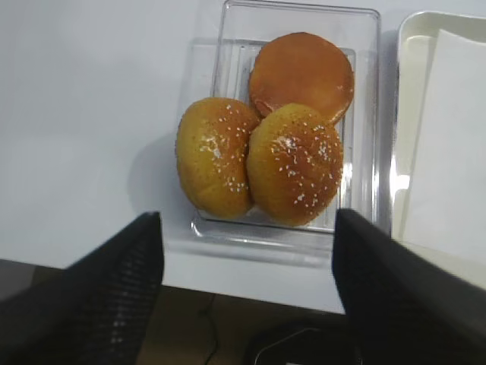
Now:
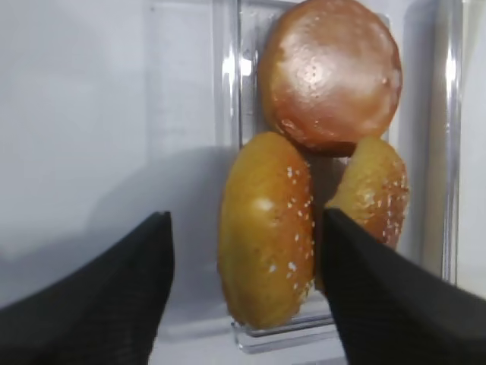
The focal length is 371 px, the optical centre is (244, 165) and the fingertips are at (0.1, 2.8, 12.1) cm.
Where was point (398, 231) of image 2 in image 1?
[311, 161]
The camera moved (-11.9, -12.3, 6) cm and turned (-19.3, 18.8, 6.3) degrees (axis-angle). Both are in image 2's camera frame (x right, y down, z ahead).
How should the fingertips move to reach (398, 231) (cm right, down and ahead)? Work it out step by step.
In image 1: (311, 161)
Lens distortion: small
Corrected for the turn = (311, 161) rotated by (19.3, -18.8, -6.3) degrees = (179, 29)
Shift in x = 179 - 398 = -219 px
Pixels from centre = 179 - 244 = -65 px
Depth = (focal length × move right - pixels from centre × move ahead) / shift = (371 × (-11.9) - (-65) × 6) / (-219) = (-4414.9 - (-390)) / (-219) = -4024.9 / (-219) = 18.4 cm
Right of the camera = (x - centre x) × depth / focal length = (398 - 244) × 18.4 / 371 = 7.6 cm
Down from the camera = (y - centre y) × depth / focal length = (231 - 165) × 18.4 / 371 = 3.3 cm
From the fingertips = (right, down, depth) - fingertips = (7.6, 3.3, 18.4) - (0.1, 2.8, 12.1) = (7.5, 0.5, 6.3) cm
Would the fingertips close on that exact spot? no
